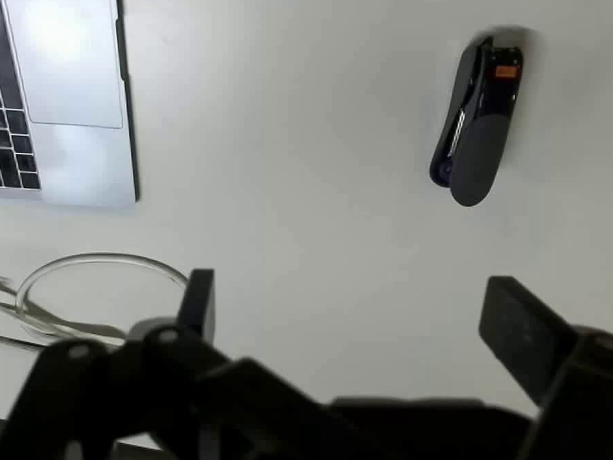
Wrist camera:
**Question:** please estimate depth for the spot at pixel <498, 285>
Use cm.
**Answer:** ~15.8 centimeters.

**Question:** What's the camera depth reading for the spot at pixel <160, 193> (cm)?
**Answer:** ~49.6 centimeters.

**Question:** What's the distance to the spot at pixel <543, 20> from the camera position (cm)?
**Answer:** ~42.6 centimeters.

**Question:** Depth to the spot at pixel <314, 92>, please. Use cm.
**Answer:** ~44.7 centimeters.

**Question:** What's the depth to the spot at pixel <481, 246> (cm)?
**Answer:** ~55.1 centimeters.

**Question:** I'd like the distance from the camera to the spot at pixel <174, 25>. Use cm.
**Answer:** ~40.9 centimeters.

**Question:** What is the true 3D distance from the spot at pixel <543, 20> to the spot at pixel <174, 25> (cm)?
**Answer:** ~29.9 centimeters.

